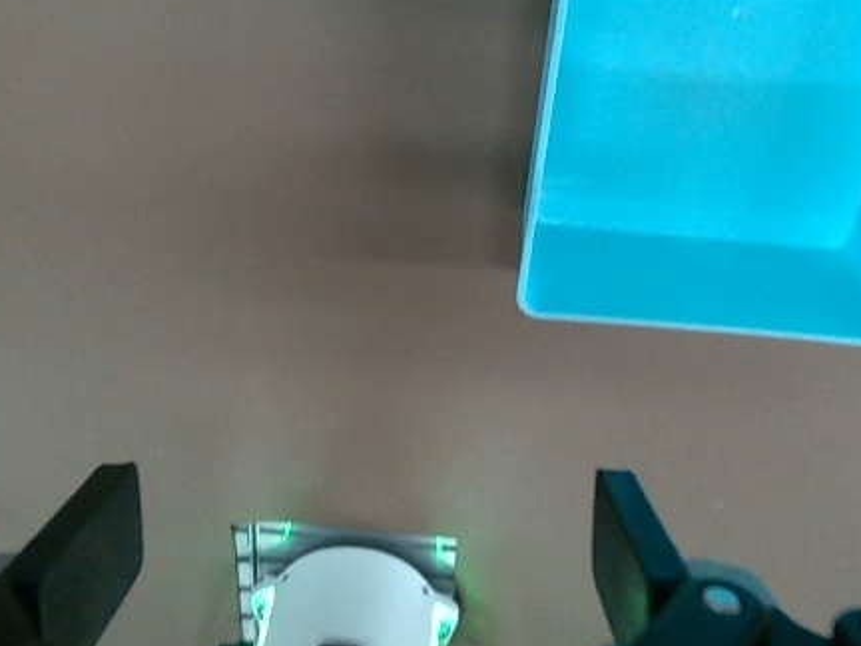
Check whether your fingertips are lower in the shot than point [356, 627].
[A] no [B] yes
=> [A]
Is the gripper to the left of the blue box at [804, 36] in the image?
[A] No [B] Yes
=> [B]
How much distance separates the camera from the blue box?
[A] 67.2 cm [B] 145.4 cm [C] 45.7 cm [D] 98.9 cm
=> [C]
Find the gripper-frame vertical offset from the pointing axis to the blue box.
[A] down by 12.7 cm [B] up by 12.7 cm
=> [B]
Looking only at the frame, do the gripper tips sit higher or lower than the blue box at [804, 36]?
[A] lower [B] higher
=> [A]
